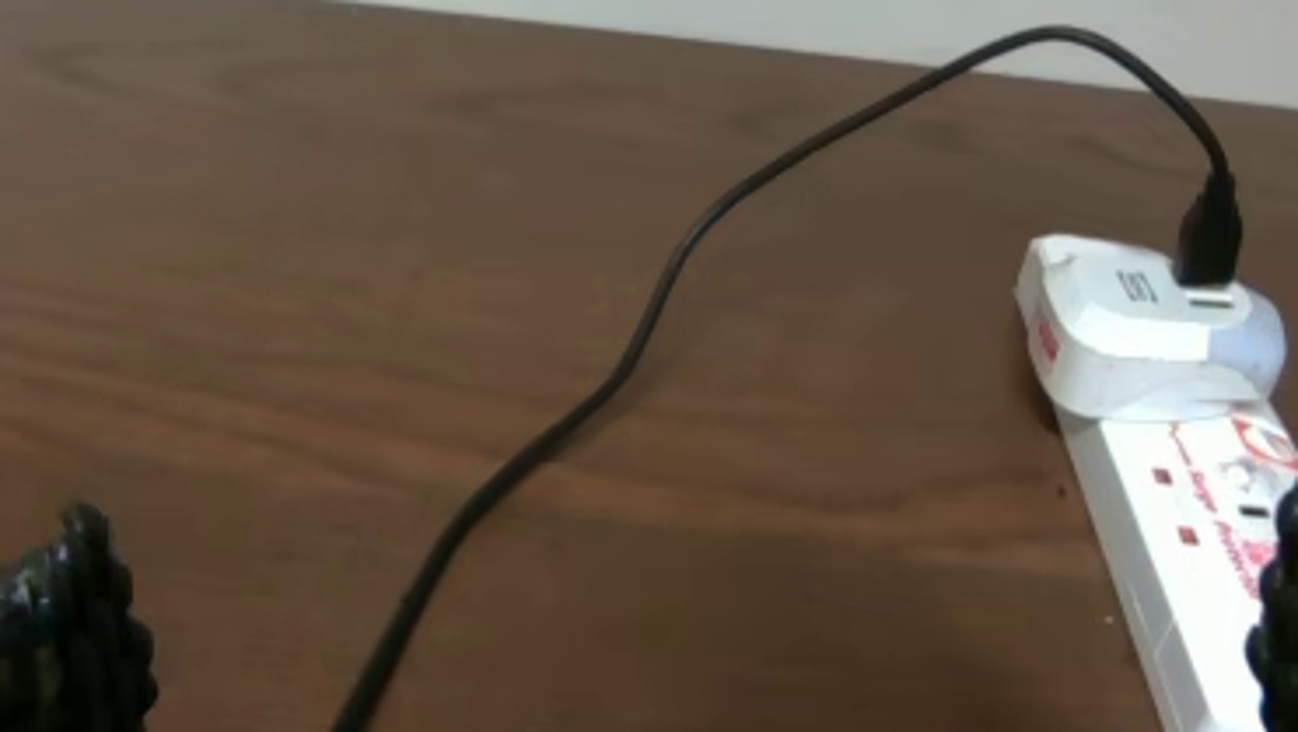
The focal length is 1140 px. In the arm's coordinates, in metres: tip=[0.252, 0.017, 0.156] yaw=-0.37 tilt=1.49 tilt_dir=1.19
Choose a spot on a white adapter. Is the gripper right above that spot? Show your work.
White adapter: at (1156, 351)
Spot straight below the gripper: below the image
Gap right in the image: about 0.144 m
Gap up in the image: about 0.199 m
Image right, in the arm's axes = (cos(yaw), sin(yaw)) = (cos(-0.37), sin(-0.37)) = (0.932, -0.362)
Image up, in the arm's axes = (-sin(yaw), cos(yaw)) = (0.362, 0.932)
Move = gap right * image right + gap up * image up = 0.144 * (0.932, -0.362) + 0.199 * (0.362, 0.932) = (0.206, 0.133) m
Target = tip + move = (0.252, 0.017) + (0.206, 0.133) = (0.458, 0.150) m
Length of the move = sqrt(0.206^2 + 0.133^2) = 0.245 m
Lined up (within 0.02 m)? 0.245 >= 0.02, so no
